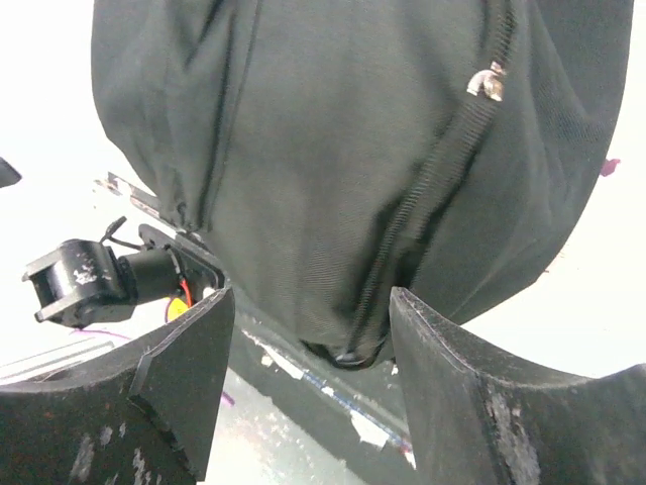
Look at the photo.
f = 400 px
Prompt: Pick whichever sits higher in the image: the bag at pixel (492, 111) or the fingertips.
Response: The bag at pixel (492, 111).

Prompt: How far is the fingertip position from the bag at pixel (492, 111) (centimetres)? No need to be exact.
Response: 9 centimetres.

